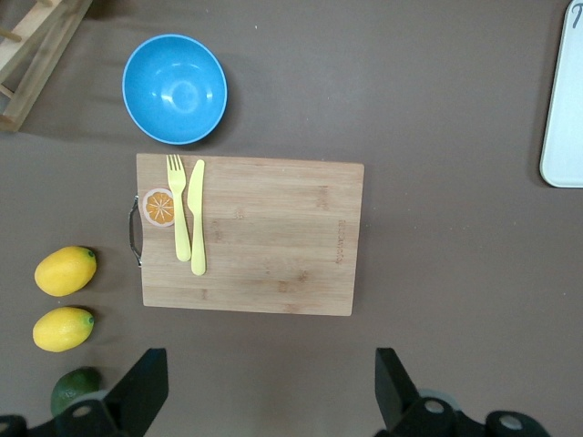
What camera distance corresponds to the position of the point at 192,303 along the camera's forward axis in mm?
552

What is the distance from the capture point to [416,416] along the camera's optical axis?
0.100m

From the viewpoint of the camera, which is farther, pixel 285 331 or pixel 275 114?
pixel 285 331

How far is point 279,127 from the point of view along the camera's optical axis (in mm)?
509

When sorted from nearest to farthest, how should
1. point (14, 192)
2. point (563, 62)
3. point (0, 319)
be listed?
point (563, 62) < point (14, 192) < point (0, 319)

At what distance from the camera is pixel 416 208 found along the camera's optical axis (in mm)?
533

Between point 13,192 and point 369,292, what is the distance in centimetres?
56.6

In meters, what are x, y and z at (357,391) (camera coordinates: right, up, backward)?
(0.107, -0.288, -0.596)

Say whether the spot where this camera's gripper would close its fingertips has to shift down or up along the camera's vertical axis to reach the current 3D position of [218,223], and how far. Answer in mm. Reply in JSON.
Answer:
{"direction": "up", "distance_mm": 61}

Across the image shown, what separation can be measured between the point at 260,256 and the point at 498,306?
0.391 metres

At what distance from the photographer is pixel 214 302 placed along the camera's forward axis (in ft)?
1.809

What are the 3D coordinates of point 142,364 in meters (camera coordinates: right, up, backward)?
(-0.057, -0.054, -0.132)

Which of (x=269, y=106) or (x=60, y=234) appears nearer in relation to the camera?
(x=269, y=106)

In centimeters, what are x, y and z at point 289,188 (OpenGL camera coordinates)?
(-0.8, 5.0, -51.3)

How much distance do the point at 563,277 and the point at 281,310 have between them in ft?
1.473

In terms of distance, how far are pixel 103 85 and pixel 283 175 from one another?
11.26 inches

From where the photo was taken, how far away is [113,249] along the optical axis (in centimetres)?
54.6

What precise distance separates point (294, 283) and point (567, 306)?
0.443m

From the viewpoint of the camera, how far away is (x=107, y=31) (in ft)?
1.583

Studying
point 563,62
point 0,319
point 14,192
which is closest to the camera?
point 563,62

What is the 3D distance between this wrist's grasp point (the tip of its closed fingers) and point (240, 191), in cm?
37.2

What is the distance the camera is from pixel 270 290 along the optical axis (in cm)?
54.7

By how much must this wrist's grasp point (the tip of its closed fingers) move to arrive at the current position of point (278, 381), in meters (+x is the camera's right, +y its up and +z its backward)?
(-0.017, -0.205, -0.427)

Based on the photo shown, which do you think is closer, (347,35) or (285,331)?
(347,35)

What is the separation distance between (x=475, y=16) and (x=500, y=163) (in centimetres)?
20.6

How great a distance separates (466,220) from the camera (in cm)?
53.6

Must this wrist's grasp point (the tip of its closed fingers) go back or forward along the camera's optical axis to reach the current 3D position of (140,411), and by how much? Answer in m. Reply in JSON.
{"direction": "back", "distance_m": 0.040}
